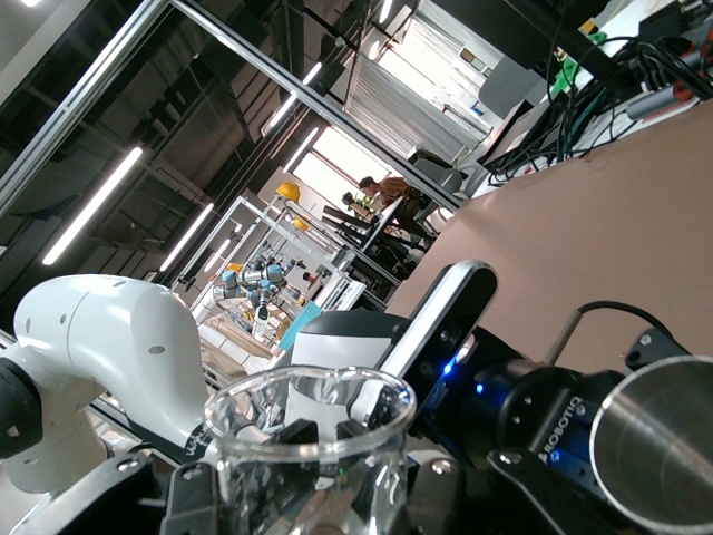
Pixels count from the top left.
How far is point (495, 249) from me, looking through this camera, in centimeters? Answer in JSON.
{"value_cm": 87.3}
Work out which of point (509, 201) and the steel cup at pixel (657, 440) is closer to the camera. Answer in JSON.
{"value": "steel cup at pixel (657, 440)"}
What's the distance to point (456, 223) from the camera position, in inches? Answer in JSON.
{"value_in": 51.6}
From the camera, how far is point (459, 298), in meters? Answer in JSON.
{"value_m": 0.202}
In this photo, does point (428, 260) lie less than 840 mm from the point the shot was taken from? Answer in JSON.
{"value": false}
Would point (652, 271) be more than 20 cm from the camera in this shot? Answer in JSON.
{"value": true}
